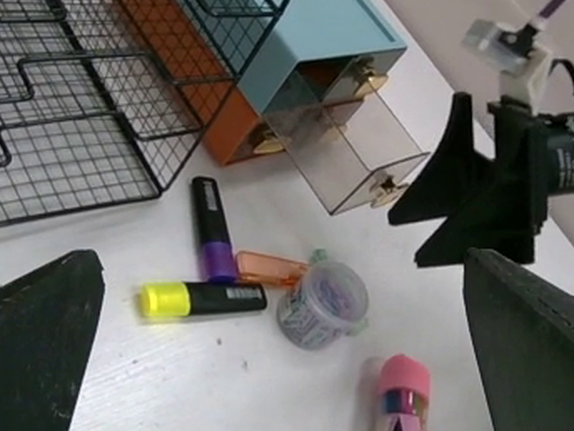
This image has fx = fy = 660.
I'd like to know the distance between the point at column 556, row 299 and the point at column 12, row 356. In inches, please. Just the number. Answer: 3.5
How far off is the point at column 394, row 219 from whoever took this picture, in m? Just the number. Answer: 0.539
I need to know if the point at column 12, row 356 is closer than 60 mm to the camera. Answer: No
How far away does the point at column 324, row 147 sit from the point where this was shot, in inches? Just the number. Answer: 21.1
